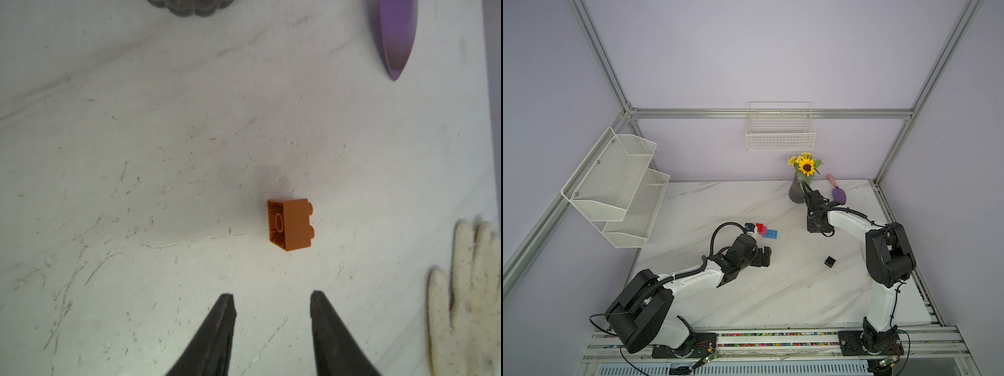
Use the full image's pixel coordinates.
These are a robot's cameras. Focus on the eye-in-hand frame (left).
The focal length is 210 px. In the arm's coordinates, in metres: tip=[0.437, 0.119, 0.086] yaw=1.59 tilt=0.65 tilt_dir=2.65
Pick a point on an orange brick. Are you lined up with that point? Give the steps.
Orange brick: pixel (290, 224)
Going straight down, the gripper lands at: (240, 263)
Error right in the image ≈ 0.028 m
Error up in the image ≈ 0.028 m
Image right, in the arm's axes = (cos(yaw), sin(yaw)) = (cos(1.59), sin(1.59)) = (-0.019, 1.000)
Image up, in the arm's axes = (-sin(yaw), cos(yaw)) = (-1.000, -0.019)
Move = error right · image right + error up · image up = 0.028 · (-0.019, 1.000) + 0.028 · (-1.000, -0.019) = (-0.029, 0.027) m
Target = tip + move = (0.437, 0.119) + (-0.029, 0.027) = (0.408, 0.146) m
Length of the move = √((-0.029)² + 0.027²) = 0.040 m
Lined up (within 0.02 m)? 0.040 ≥ 0.02, so no
